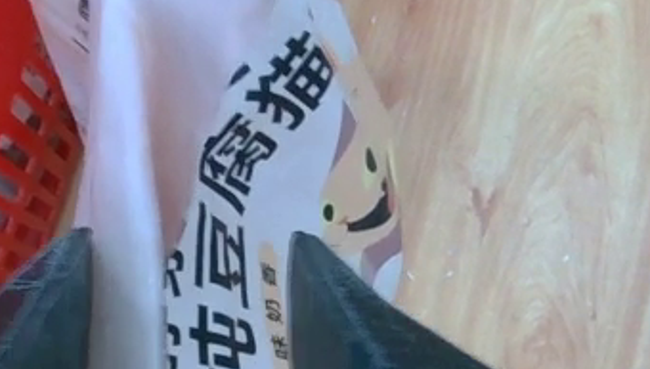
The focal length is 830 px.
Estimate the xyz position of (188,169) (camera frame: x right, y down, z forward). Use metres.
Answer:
(-0.027, -0.003, 0.157)

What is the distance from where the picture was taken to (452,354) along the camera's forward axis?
10.2cm

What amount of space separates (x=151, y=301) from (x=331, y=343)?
38mm

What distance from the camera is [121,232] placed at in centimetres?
14.0

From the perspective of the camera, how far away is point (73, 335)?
126mm

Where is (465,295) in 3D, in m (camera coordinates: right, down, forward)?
(0.064, 0.052, 0.409)

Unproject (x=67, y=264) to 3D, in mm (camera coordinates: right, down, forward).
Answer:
(-40, 13, 125)

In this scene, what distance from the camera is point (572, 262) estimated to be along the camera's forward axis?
40.9cm

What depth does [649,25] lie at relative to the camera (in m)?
0.431

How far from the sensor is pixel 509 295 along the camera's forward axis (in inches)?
16.06

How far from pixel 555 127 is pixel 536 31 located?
51 millimetres

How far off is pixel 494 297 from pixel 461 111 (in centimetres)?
9.3

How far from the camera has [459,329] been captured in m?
0.406

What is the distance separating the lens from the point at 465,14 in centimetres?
44.1

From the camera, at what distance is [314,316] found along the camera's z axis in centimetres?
13.2
